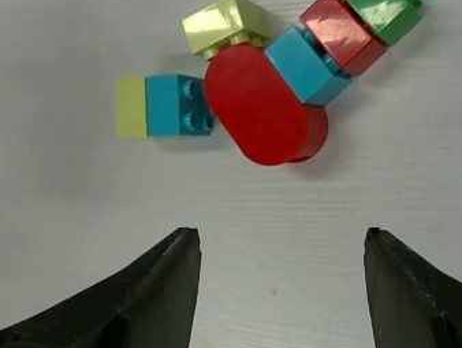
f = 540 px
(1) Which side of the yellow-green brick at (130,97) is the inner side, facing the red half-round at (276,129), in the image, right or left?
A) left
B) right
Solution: B
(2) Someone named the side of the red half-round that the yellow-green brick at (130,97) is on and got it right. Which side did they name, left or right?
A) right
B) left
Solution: B
